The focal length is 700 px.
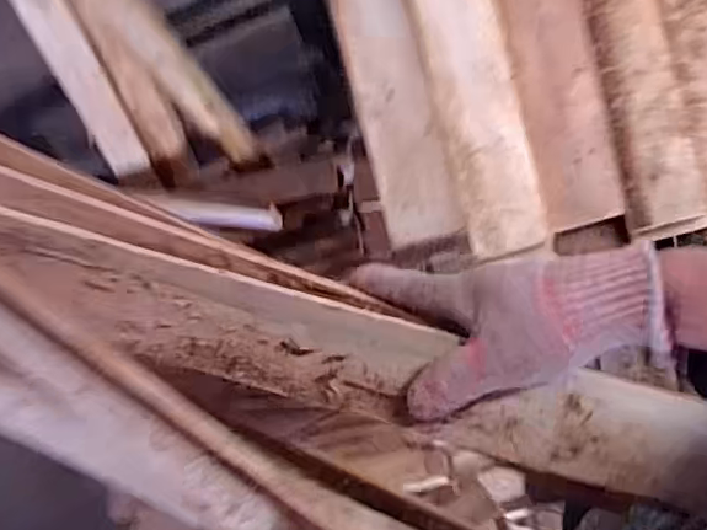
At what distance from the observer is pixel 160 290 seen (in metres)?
0.419

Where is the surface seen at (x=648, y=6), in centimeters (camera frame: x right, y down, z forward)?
(22.3, -19.2, 52.8)

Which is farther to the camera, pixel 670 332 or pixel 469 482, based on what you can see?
pixel 469 482

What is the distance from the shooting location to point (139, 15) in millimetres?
936

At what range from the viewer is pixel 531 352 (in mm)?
340

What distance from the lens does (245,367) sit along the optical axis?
411mm

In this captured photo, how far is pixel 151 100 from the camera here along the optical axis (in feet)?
3.521

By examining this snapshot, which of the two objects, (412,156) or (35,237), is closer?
(35,237)

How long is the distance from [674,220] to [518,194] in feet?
0.398

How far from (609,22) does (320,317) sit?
1.085 feet

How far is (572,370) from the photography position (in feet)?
1.199

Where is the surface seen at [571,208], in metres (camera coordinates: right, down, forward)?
(0.168, -0.042, 0.529)

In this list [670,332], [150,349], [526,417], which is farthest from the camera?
[150,349]

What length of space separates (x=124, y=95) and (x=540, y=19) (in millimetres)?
698

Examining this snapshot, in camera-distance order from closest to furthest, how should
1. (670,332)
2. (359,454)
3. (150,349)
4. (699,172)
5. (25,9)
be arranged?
(670,332)
(150,349)
(699,172)
(25,9)
(359,454)

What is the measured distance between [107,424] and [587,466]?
0.286m

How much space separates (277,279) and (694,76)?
0.344 metres

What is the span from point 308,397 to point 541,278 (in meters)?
0.152

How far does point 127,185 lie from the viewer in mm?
1231

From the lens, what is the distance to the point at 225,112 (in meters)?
1.131

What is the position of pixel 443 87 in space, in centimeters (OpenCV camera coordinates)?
(7.2, -13.7, 55.7)

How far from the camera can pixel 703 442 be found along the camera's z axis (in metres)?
0.358
